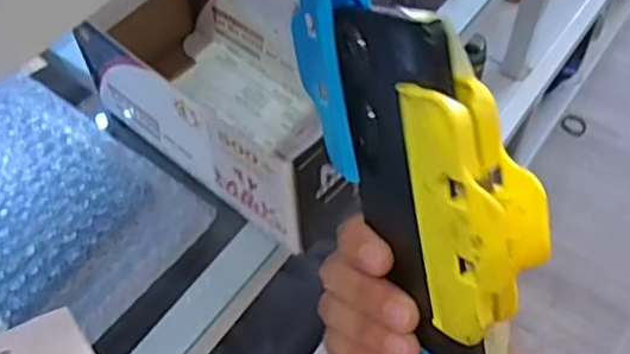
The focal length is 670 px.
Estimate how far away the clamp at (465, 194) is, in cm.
23.5
